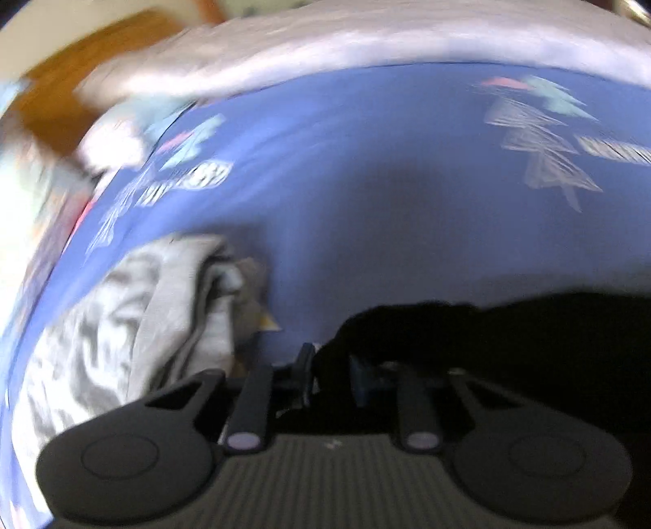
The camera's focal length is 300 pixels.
depth to the crumpled grey garment at <134, 325> = 0.132 m
depth at the surface at <278, 223> = 0.244 m
range to the surface at <187, 293> = 0.135 m
larger camera distance the surface at <528, 222> or the surface at <409, 81> = The surface at <409, 81>
the surface at <434, 172> vs the surface at <178, 425> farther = The surface at <434, 172>
the surface at <285, 489> depth from viewpoint = 0.045 m
range the crumpled grey garment at <134, 325> to the surface at <434, 172> = 0.243 m
